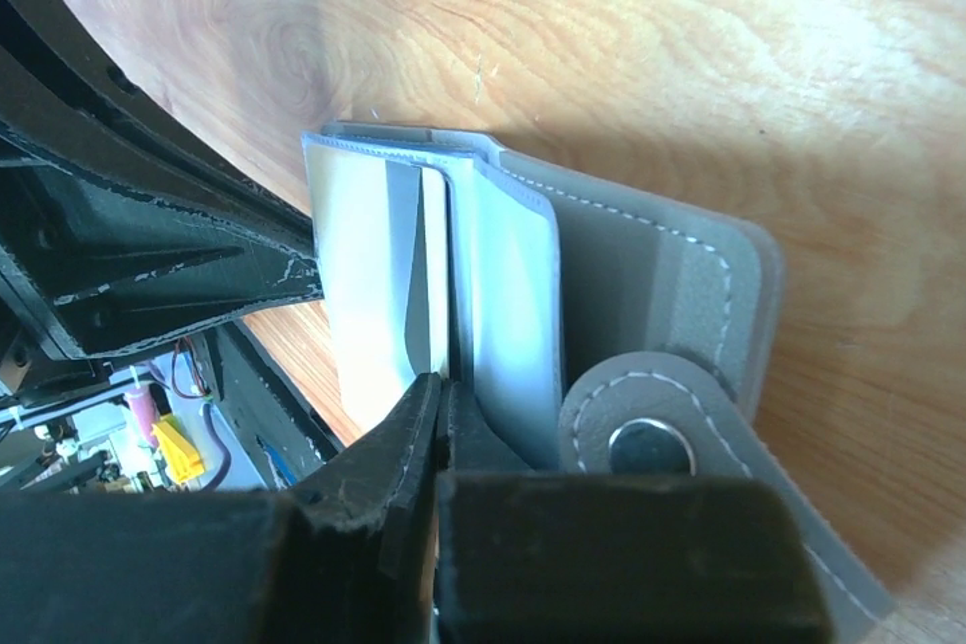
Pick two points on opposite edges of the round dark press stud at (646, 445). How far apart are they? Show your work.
Actual span ≈ 1.1 cm
Edge pixels: (609, 445), (690, 447)
Span in the image = √((690 − 609)² + (447 − 445)²) = 81 px
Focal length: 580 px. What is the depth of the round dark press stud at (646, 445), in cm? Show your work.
Depth = focal length × actual span / span in the image = 580 × 1.1 / 81 = 7.9 cm
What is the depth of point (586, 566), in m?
0.03
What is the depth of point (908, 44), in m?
0.06
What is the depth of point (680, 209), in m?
0.08
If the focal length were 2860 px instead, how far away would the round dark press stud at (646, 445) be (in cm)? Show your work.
Depth = focal length × actual span / span in the image = 2860 × 1.1 / 81 = 38.8 cm
